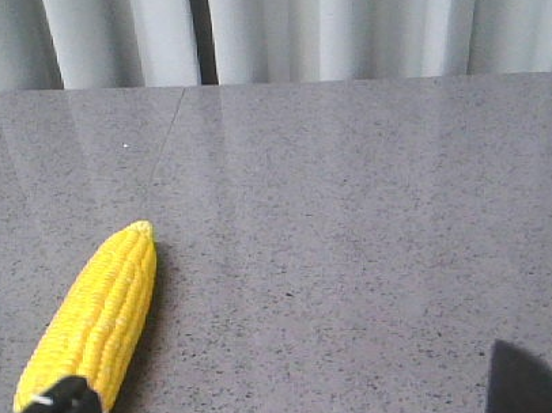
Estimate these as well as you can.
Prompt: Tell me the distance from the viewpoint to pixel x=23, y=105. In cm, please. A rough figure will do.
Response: Roughly 72 cm from the viewpoint.

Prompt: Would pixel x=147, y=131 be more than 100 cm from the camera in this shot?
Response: no

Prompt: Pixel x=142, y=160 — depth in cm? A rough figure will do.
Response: It's 61 cm away.

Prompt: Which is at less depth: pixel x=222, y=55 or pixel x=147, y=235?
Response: That would be pixel x=147, y=235.

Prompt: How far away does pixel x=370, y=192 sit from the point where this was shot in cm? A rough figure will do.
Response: It's 54 cm away.

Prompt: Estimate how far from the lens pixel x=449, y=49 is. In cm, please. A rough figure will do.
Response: Depth: 72 cm.

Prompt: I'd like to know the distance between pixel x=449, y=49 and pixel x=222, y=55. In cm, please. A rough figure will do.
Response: About 24 cm.

